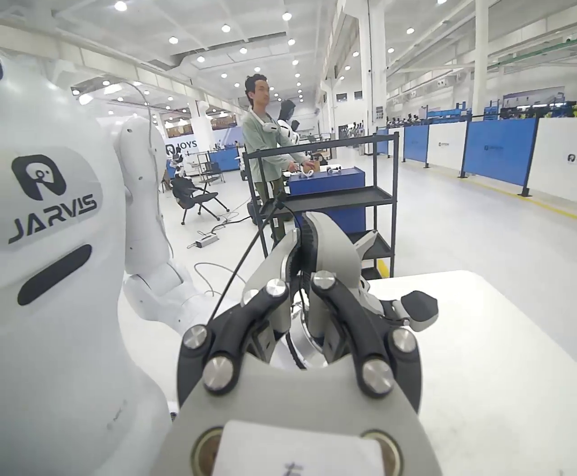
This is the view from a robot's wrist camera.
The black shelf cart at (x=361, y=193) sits 1.34 metres from the camera.
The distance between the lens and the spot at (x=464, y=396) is 0.36 metres.
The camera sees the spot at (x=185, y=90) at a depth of 6.16 metres.
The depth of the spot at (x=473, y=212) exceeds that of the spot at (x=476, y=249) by 0.75 metres.
